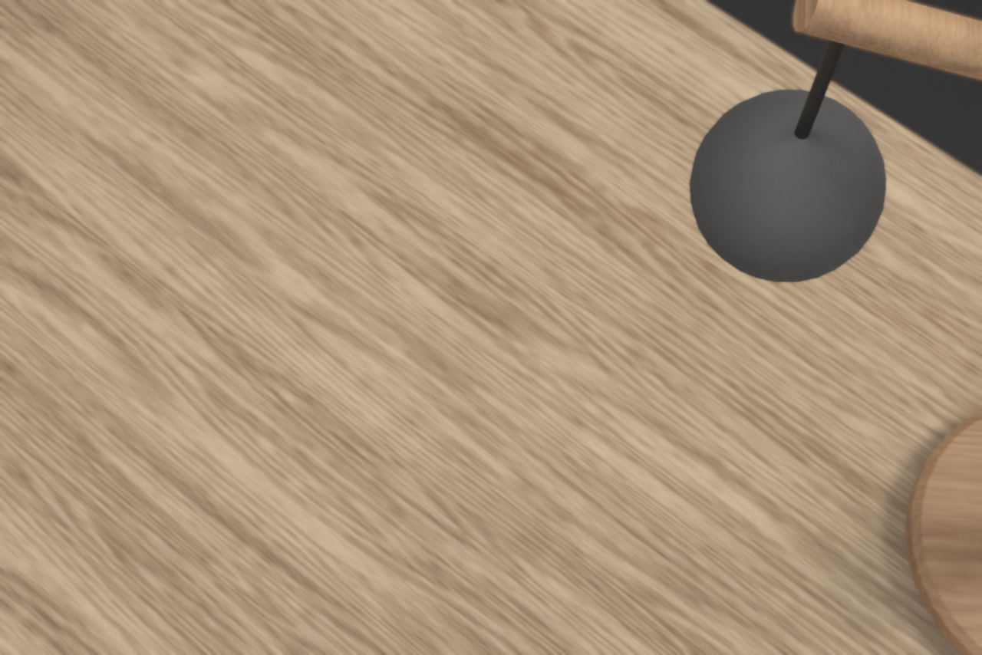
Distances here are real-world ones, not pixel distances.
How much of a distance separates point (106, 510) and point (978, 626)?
0.333 meters

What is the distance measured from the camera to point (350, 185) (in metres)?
0.606

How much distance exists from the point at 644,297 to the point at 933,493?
139 mm

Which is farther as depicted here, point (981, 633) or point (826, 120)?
point (981, 633)

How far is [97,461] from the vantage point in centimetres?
55.4

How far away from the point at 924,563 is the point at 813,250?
0.269m

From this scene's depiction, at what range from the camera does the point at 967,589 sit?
52.0 cm

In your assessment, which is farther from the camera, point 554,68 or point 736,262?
point 554,68

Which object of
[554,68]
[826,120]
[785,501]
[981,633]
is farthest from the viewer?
[554,68]

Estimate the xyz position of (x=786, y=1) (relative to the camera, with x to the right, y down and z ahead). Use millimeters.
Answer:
(301, -332, 1421)

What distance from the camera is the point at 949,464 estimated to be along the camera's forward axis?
54.0 centimetres

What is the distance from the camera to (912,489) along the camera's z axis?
0.546 m

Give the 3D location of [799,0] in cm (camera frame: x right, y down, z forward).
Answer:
(5.7, -6.0, 25.7)

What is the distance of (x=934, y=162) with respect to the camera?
611 mm

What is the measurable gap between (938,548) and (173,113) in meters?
0.369

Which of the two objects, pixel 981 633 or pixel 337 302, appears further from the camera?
pixel 337 302

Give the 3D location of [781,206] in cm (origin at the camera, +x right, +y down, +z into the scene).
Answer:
(6.1, -2.5, 29.2)

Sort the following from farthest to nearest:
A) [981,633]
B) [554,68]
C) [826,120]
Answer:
[554,68], [981,633], [826,120]

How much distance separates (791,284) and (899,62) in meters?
0.887

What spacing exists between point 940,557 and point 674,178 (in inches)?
7.64

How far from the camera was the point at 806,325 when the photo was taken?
1.900ft

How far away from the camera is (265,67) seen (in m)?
0.630

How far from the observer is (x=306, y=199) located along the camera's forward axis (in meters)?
0.603
